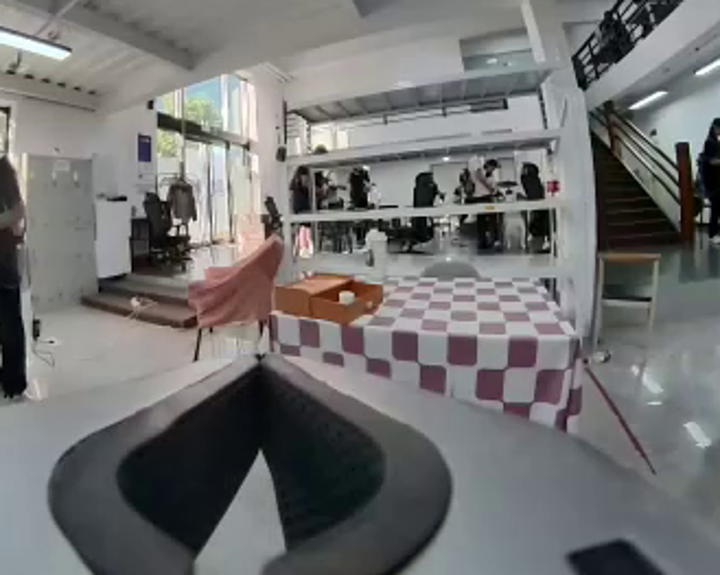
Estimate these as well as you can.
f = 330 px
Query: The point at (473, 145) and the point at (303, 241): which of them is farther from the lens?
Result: The point at (303, 241) is further.
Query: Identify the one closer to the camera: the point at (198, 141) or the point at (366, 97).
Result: It looks like the point at (366, 97) is nearer.
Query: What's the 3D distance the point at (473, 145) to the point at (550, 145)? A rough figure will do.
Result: It's about 0.6 meters.
